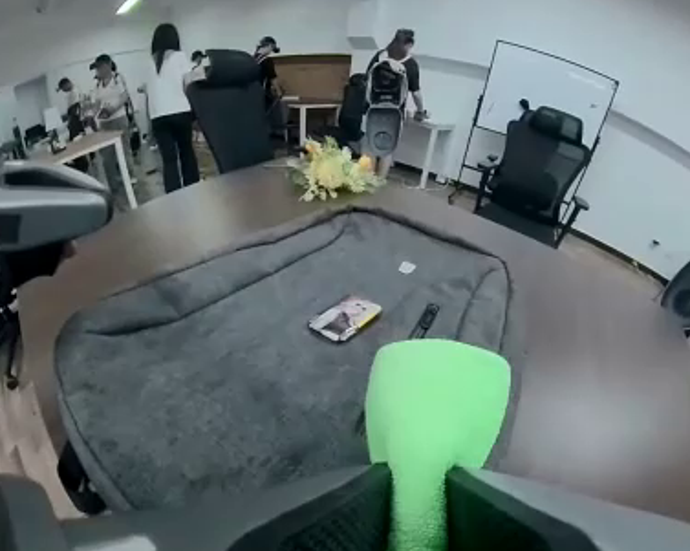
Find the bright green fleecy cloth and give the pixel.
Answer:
(429, 407)

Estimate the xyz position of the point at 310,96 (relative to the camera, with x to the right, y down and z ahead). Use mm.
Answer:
(-605, -2628, 3963)

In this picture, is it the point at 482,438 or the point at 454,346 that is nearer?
the point at 482,438

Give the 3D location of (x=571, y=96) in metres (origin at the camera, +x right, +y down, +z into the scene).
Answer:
(1.915, -1.804, 1.858)

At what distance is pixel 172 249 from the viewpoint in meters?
0.45

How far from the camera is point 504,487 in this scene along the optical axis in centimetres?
5.8

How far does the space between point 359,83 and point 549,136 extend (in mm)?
2550

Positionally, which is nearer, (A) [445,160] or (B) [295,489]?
(B) [295,489]

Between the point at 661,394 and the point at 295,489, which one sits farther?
the point at 661,394

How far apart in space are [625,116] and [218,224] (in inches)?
135.42

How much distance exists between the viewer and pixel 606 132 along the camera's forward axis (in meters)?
1.91

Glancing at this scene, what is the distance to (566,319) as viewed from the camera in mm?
321

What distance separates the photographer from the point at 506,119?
2334 millimetres

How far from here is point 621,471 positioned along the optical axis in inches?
5.25

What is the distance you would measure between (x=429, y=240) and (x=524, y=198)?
62.89 inches

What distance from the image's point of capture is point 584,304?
35.3 centimetres

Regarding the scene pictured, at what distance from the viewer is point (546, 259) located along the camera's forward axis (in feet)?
1.55

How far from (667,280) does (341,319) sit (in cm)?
399.7
